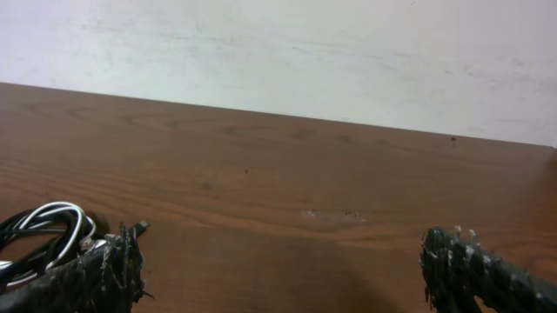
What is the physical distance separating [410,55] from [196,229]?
502 millimetres

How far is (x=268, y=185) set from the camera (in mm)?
399

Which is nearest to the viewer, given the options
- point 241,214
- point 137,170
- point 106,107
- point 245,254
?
point 245,254

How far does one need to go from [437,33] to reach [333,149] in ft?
0.97

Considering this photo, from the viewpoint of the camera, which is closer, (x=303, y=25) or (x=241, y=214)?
(x=241, y=214)

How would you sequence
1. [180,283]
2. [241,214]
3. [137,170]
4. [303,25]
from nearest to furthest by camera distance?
[180,283] < [241,214] < [137,170] < [303,25]

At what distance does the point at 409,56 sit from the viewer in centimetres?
54.6

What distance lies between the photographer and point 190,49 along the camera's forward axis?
1.859ft

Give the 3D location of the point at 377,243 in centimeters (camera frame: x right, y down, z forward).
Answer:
(11.7, 10.2, 32.3)

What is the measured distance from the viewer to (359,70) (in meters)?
0.56

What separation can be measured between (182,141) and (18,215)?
0.775ft

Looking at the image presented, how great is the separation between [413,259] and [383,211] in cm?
7.6

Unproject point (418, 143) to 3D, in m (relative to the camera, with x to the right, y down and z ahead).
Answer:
(0.284, -0.023, 0.560)

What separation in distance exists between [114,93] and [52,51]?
0.14 meters

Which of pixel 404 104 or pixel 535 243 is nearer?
pixel 535 243

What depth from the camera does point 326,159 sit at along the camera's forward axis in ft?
1.55

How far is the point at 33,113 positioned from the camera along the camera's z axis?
52.8 cm

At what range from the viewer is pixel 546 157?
56.3cm

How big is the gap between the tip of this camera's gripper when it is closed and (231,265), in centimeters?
20.8

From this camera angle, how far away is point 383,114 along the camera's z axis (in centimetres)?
60.4

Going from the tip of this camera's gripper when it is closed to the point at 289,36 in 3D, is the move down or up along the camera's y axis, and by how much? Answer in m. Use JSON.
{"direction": "up", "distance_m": 0.263}

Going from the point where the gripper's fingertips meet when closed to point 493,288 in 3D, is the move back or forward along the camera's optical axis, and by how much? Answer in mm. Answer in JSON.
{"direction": "back", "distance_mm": 32}

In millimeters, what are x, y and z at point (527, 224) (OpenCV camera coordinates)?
(342, 94, 379)

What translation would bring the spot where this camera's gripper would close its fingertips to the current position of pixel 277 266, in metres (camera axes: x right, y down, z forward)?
(0.002, 0.078, 0.192)

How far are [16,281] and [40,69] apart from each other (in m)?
0.56

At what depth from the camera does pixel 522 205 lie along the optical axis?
1.368 feet

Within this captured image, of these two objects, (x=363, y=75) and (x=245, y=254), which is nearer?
(x=245, y=254)
